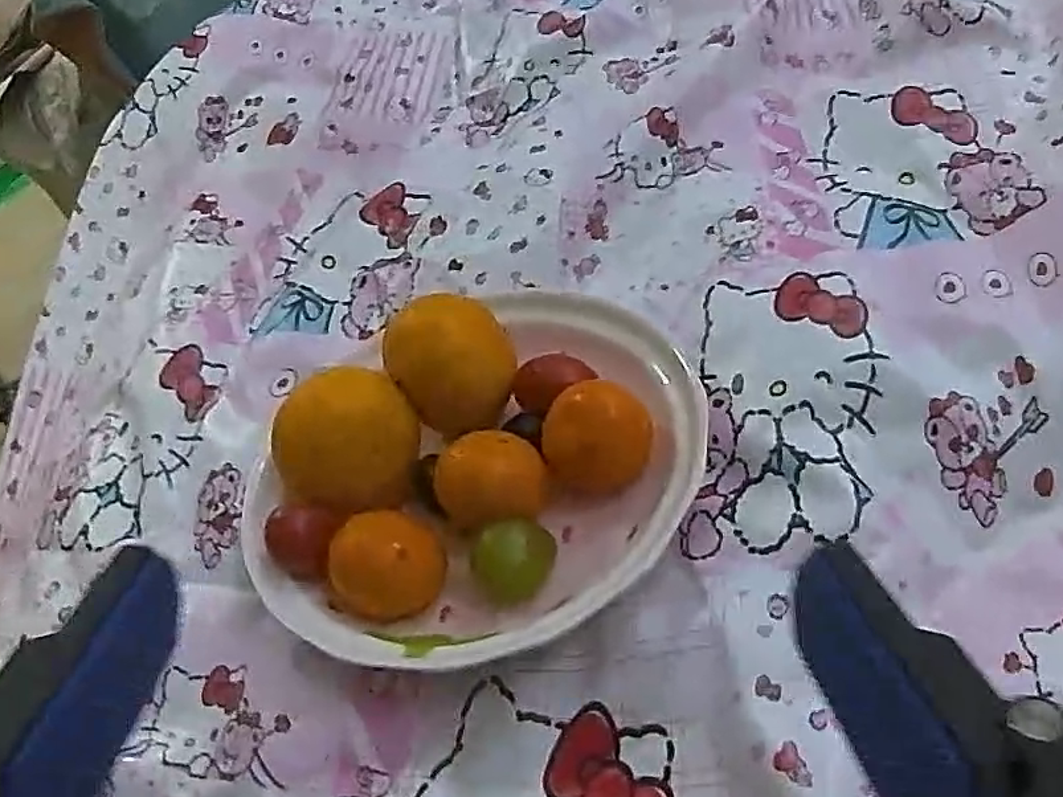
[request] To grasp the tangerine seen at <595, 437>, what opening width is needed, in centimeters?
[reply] 4.3 cm.
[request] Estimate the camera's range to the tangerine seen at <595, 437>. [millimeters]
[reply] 303 mm.
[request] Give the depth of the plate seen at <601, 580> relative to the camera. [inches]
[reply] 10.7 in.
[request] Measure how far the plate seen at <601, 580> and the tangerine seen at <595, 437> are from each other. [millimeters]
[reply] 56 mm.
